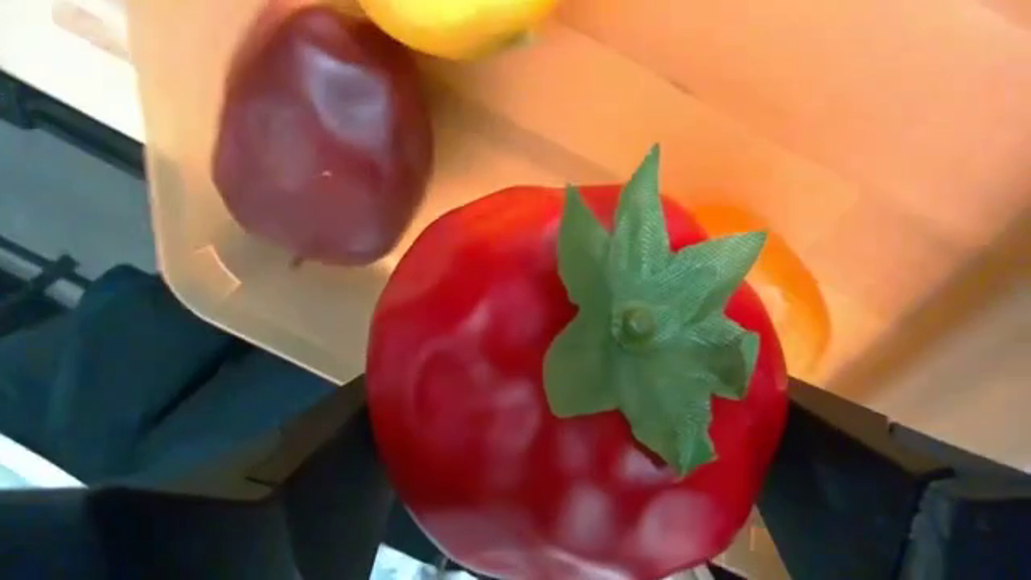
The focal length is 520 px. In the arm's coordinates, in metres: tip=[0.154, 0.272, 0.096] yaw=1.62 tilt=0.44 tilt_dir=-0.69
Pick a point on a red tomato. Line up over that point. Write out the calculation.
Red tomato: at (532, 401)
Spot straight below the gripper: (641, 175)
Error right in the image ≈ -0.001 m
Error up in the image ≈ 0.029 m, after correcting for the viewing angle (in raw pixels, the point is below the landing spot)
Image right, in the arm's axes = (cos(yaw), sin(yaw)) = (cos(1.62), sin(1.62)) = (-0.049, 0.999)
Image up, in the arm's axes = (-sin(yaw), cos(yaw)) = (-0.999, -0.049)
Move = error right × image right + error up × image up = -0.001 × (-0.049, 0.999) + 0.029 × (-0.999, -0.049) = (-0.029, -0.002) m
Target = tip + move = (0.154, 0.272) + (-0.029, -0.002) = (0.125, 0.270) m
Length of the move = √((-0.029)² + (-0.002)²) = 0.029 m
Lined up already (within 0.02 m)? 0.029 ≥ 0.02, so no
